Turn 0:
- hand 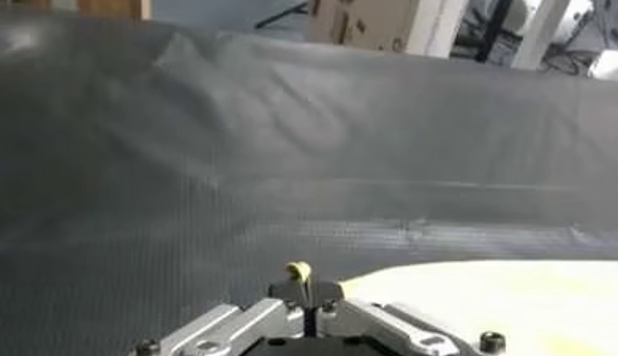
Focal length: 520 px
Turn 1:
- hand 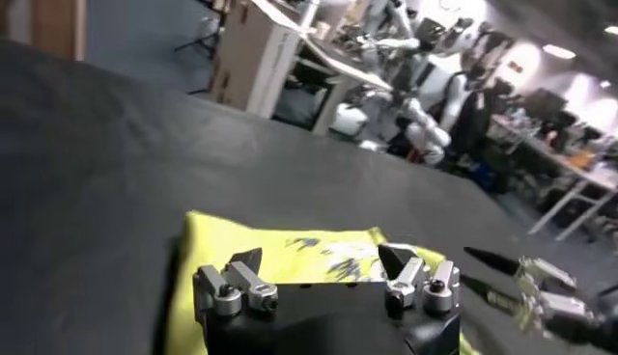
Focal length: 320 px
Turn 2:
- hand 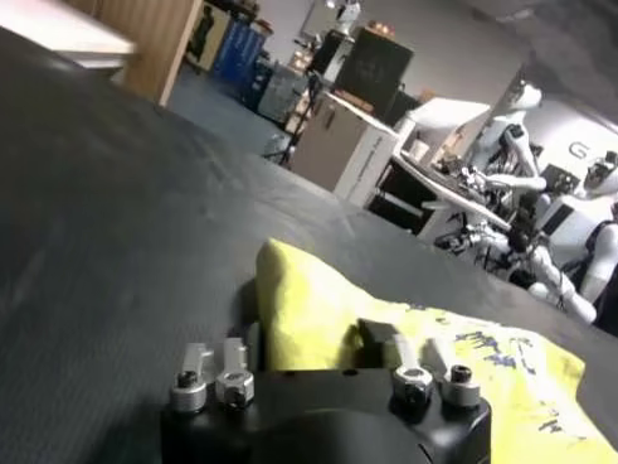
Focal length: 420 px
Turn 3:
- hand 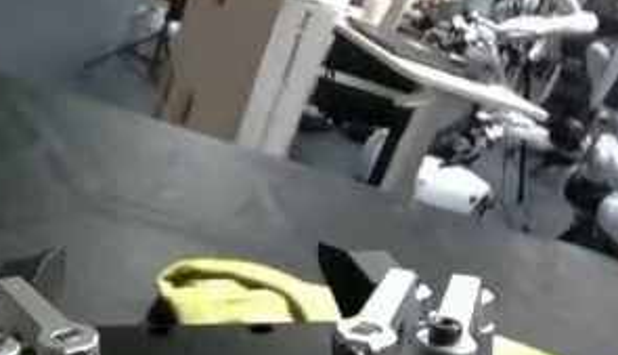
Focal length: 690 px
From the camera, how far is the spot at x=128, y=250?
41.1 cm
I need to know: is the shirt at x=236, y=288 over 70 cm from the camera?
No
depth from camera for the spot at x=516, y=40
311.4 cm
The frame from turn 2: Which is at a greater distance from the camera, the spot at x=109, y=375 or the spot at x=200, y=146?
The spot at x=200, y=146
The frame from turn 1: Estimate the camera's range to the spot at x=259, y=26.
119.8 cm
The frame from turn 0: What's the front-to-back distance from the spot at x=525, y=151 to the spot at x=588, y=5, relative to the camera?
226.8 cm
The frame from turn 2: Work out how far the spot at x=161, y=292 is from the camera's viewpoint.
23.0 cm
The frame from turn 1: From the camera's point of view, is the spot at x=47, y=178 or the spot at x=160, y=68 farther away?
The spot at x=160, y=68
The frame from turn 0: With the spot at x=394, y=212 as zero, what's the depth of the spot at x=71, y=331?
-8.8 cm
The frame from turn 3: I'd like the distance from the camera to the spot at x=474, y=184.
311.9 cm
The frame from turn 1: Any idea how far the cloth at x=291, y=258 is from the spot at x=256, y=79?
98.5 cm
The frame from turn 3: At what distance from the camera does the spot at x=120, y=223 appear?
43.7 cm
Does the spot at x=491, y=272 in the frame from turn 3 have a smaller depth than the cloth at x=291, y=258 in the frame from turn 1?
No
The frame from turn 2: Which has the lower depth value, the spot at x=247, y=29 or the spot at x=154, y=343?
The spot at x=154, y=343
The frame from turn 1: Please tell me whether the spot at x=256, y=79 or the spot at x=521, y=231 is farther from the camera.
The spot at x=256, y=79
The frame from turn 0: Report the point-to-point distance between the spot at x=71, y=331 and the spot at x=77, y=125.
13.1 cm
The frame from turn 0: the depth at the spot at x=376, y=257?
25.5 cm
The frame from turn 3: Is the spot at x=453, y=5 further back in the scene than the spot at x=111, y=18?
No
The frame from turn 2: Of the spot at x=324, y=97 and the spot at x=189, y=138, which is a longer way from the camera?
The spot at x=324, y=97
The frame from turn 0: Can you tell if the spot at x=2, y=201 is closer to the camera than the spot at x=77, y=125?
Yes
